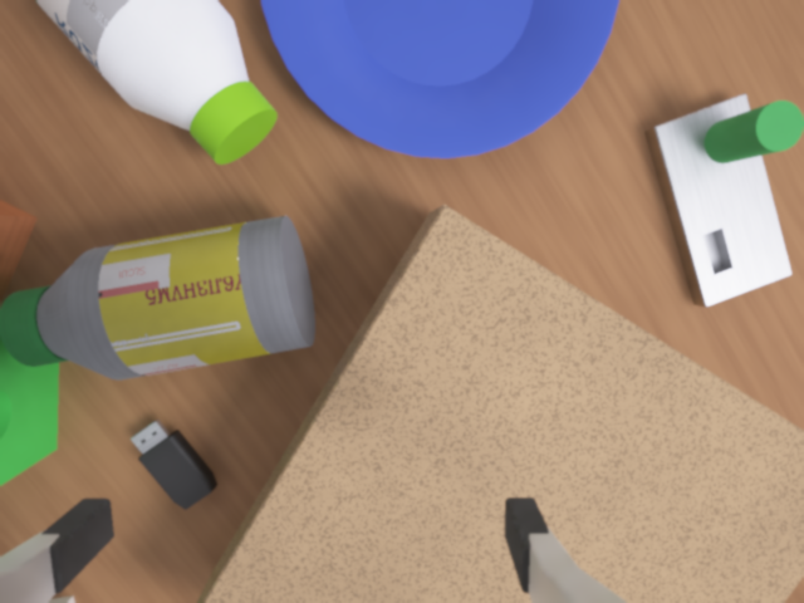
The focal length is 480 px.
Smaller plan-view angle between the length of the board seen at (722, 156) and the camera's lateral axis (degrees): 70
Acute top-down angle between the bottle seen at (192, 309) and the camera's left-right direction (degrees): 10
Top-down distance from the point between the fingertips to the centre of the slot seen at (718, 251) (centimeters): 18
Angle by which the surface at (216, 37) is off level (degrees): 56
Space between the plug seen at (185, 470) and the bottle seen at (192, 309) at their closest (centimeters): 3
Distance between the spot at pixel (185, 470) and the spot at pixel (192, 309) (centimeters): 9
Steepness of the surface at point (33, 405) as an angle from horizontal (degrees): 90
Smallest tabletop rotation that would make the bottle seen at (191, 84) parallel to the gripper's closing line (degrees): 50
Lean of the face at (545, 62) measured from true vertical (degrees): 73
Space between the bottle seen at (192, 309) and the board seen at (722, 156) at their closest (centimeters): 16
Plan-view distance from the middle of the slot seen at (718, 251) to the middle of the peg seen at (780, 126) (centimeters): 5
